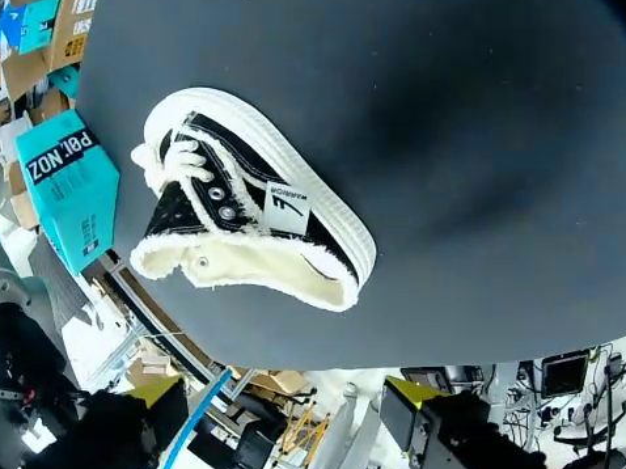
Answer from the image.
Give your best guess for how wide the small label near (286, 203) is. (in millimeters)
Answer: 34mm
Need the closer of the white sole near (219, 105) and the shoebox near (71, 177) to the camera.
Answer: the white sole
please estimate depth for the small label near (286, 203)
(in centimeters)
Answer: 19.2cm
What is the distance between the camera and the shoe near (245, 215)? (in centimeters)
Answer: 18.1cm
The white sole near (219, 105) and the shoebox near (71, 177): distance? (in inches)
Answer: 13.2in
